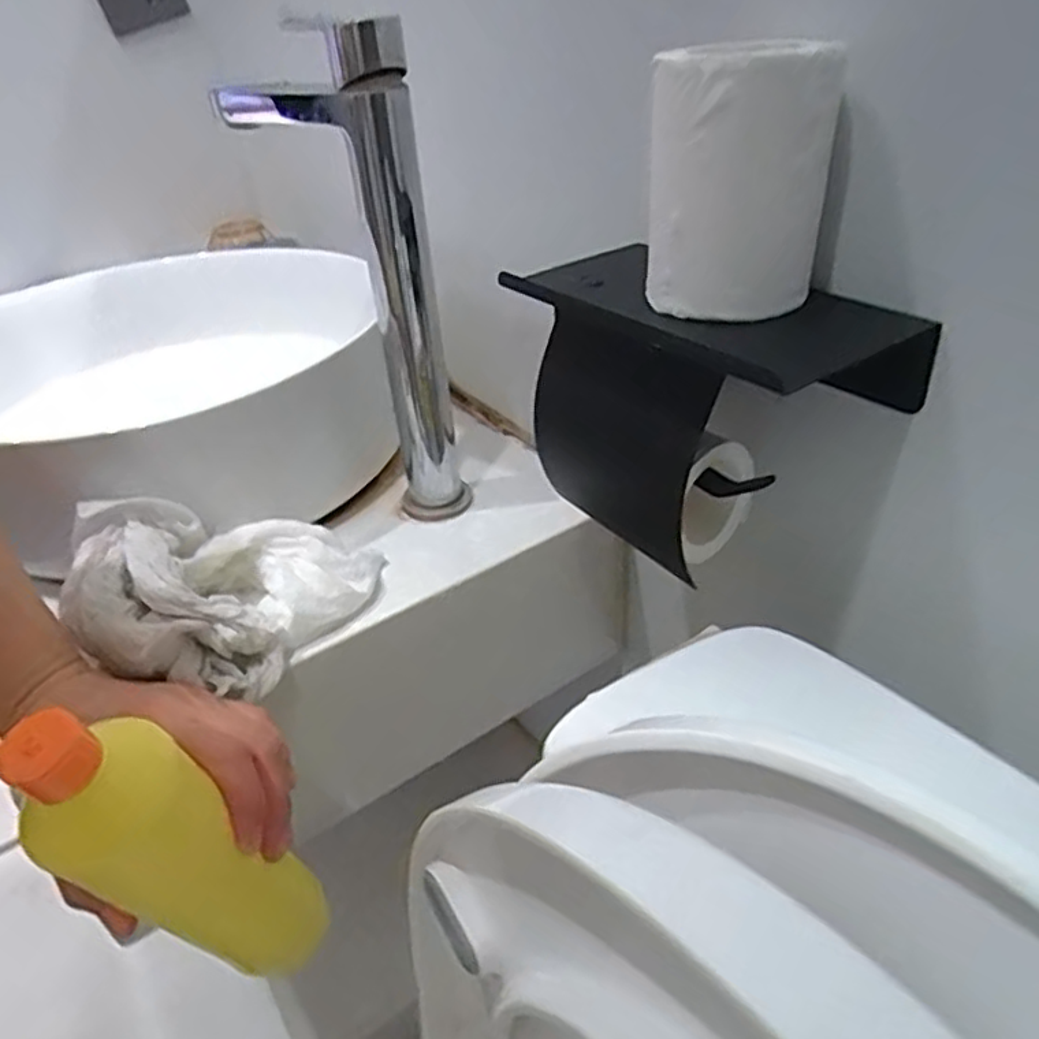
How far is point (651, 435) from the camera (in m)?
0.333
